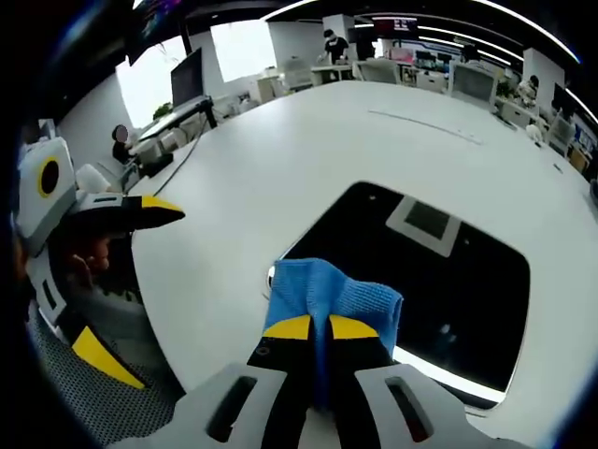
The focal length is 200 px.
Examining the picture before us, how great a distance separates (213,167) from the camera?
33.0cm

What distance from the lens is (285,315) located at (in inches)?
4.80

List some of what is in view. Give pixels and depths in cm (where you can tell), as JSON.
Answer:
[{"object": "blue cloth", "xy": [332, 297], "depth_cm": 11.6}, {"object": "white worktop", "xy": [308, 150], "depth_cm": 30.2}, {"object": "mirror", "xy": [448, 281]}]

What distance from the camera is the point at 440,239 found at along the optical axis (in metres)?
0.151

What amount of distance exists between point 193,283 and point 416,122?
50.1 cm

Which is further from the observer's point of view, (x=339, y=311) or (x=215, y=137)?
(x=215, y=137)

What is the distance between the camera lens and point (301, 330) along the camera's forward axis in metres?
0.090

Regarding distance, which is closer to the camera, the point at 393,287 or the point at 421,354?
the point at 421,354

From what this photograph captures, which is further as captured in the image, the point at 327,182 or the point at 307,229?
the point at 327,182

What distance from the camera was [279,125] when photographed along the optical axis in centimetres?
41.9

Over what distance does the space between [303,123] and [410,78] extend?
10.245 ft

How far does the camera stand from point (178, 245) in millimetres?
206

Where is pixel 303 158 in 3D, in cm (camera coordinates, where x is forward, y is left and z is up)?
(28.7, 1.3, 10.5)

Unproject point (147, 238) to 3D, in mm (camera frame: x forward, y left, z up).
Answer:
(229, 257, -18)

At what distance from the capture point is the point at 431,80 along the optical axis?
1603mm

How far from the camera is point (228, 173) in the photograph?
29.9 centimetres

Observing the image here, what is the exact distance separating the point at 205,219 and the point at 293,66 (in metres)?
3.830

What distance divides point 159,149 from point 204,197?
1.958m
